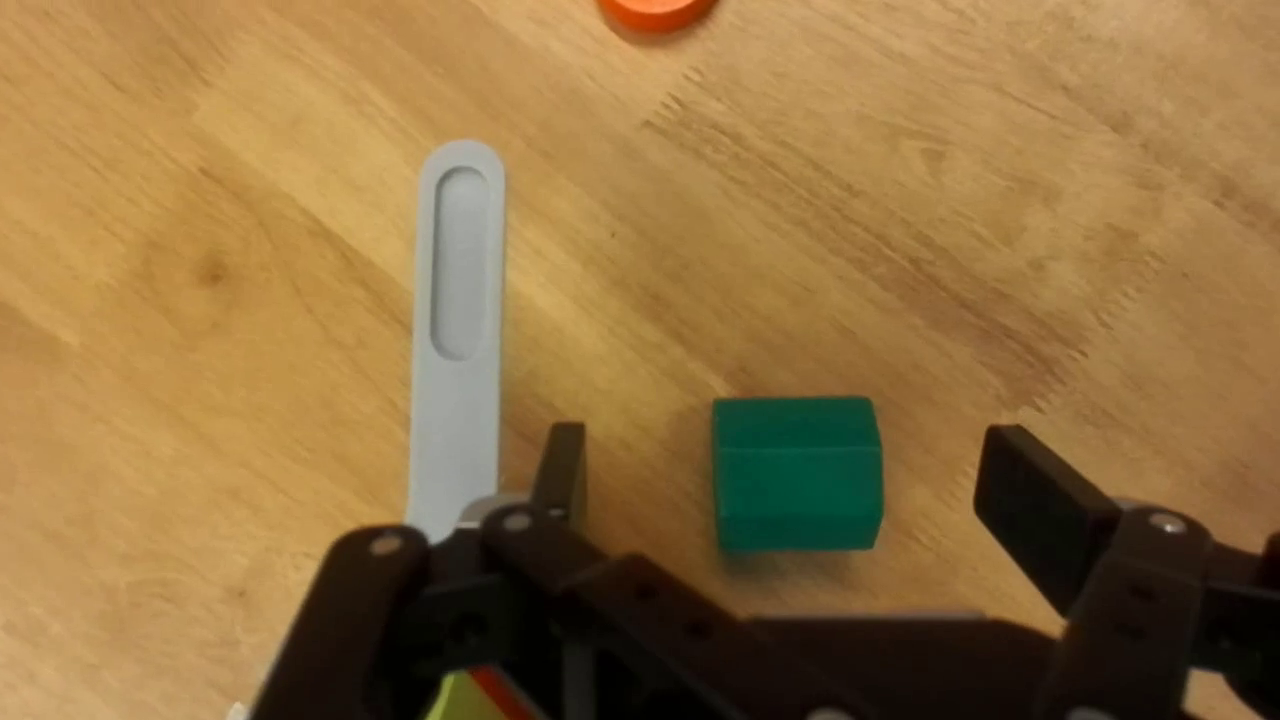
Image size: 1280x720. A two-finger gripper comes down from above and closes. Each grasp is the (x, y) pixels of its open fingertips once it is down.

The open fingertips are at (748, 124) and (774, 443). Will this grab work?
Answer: No

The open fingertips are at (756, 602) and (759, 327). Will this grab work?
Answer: Yes

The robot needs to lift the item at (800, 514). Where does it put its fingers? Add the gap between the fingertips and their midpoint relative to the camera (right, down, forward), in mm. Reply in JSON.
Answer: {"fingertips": [[670, 464], [894, 464]], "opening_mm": 59, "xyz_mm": [37, 27, 196]}

